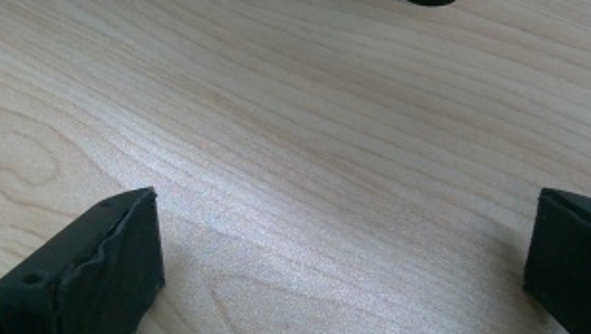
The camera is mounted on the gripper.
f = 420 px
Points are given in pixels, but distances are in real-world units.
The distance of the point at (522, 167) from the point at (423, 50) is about 4.8 cm.
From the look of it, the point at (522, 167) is 11.0 cm from the camera.
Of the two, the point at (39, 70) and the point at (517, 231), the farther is the point at (39, 70).
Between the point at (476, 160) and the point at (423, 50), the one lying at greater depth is the point at (423, 50).
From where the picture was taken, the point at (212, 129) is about 12.0 cm away.
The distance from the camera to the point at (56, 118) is 12.3 cm.
